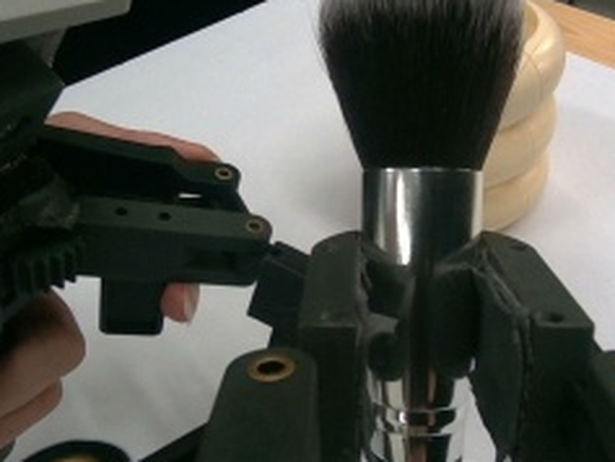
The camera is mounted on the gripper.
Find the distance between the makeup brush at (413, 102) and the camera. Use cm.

7.9 cm from the camera.

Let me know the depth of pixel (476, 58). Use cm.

I'd estimate 7.7 cm.

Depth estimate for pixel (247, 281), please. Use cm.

It's about 16.3 cm away.

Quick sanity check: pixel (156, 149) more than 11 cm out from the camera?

yes

